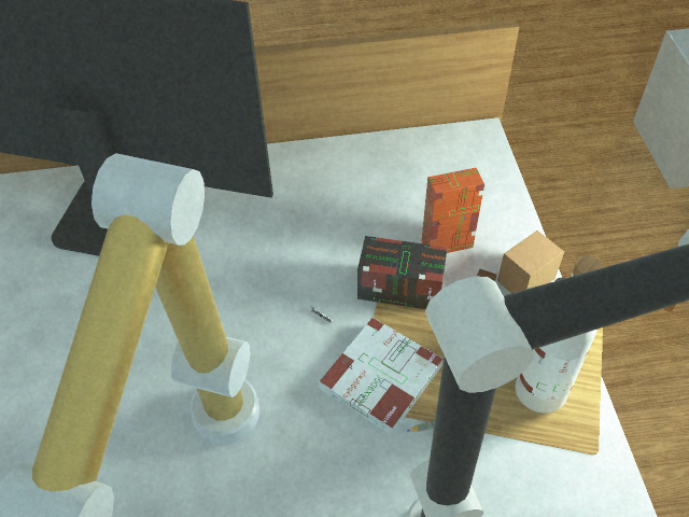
Could you estimate how far the monitor located at 132,94 is from the camera? Spell it out. One hundred ten centimetres
camera distance: the spot at 616,502 less than the spot at 61,242? Write 1 for yes and 0 for no. 1
What depth does the camera see the box located at 399,271 at? Spell it out. One hundred eighteen centimetres
What distance is the spot at 438,237 from the camera at? Spell it out. One hundred twenty-six centimetres
Quick sanity check: the spot at 43,240 more than 240 centimetres out from the camera? Write 1 for yes and 0 for no. 0
